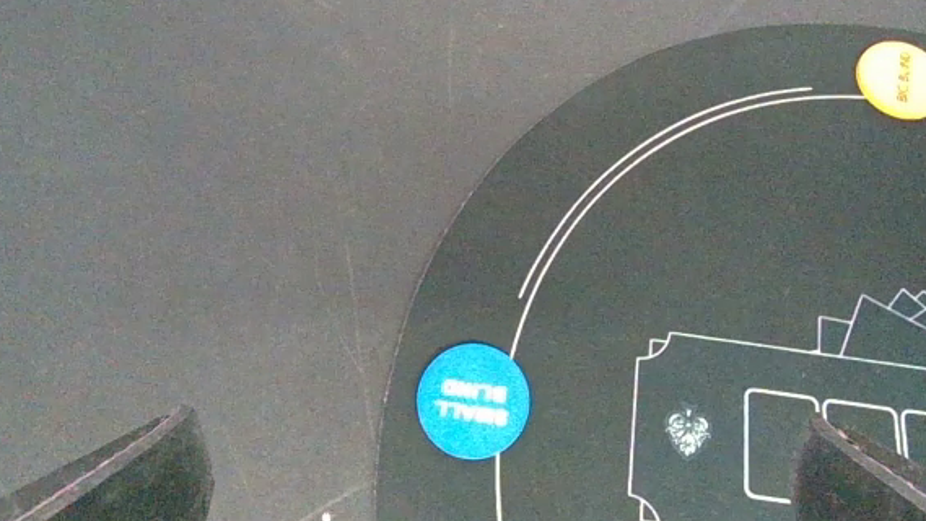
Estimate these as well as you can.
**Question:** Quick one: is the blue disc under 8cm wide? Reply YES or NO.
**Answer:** YES

